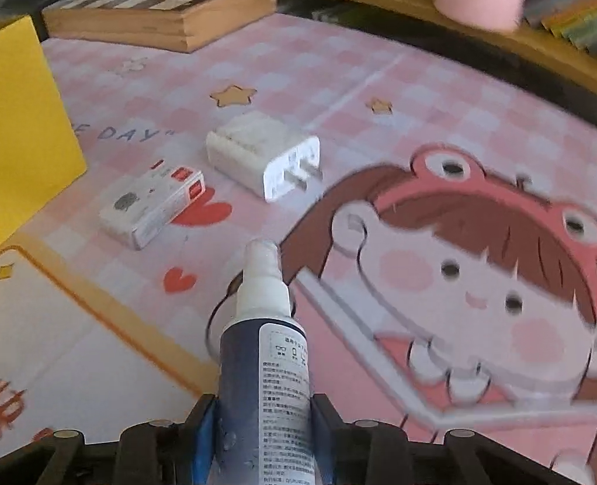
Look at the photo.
Query: What's the distance from my viewpoint to the point at (520, 250)?
Result: Approx. 0.218 m
Query: Could you check if the point at (194, 311) is closer to the camera than 0.4 m?
Result: Yes
Query: Estimate depth: the point at (363, 376).
Result: Approx. 0.172 m
Query: Depth-wise, how much farther is the point at (419, 165) than the point at (265, 312)?
Result: Approx. 0.124 m
Query: What's the spatial distance between the point at (520, 250) and the point at (363, 376)?
Result: Approx. 0.118 m
Query: How far away from the viewer does the point at (335, 343) sit?
Result: Approx. 0.182 m
